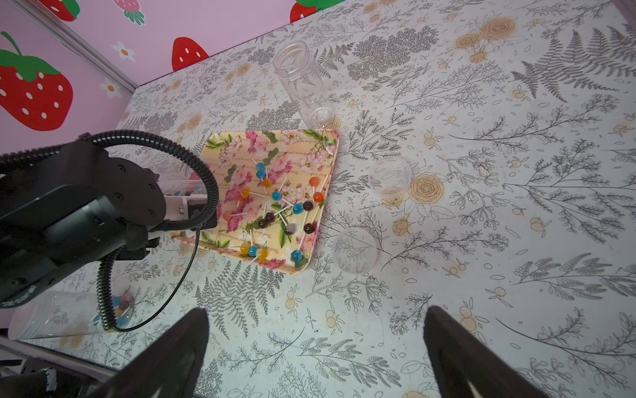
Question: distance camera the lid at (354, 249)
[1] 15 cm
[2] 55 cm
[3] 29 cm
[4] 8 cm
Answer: [3]

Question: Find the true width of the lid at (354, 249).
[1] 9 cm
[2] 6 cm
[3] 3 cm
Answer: [2]

